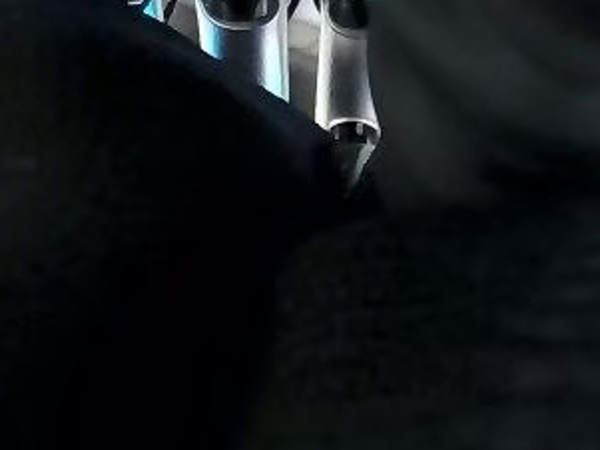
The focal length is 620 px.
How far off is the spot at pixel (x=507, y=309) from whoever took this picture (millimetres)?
60 millimetres
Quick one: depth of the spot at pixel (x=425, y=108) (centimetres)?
6.8 centimetres
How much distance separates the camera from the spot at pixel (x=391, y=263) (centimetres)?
6.8 centimetres
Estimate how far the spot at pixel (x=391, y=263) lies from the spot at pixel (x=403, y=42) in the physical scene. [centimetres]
2.3 centimetres
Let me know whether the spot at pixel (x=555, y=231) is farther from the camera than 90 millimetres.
no
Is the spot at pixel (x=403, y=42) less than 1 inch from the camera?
no
